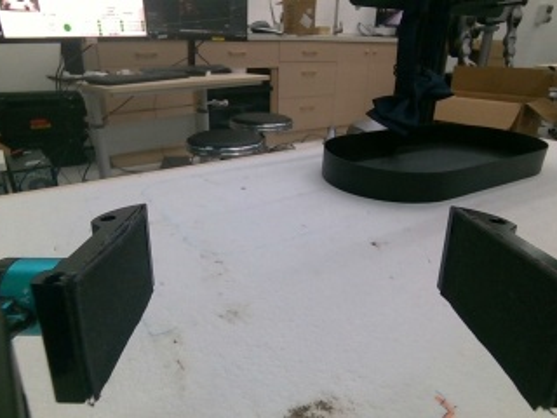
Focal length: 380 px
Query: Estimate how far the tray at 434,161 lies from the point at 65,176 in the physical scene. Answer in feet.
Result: 7
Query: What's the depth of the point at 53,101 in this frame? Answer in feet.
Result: 7
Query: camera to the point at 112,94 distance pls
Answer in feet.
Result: 4
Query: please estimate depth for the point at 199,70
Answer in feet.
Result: 6
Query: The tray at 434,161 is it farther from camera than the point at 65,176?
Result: Nope
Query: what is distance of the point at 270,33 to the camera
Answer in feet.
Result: 7
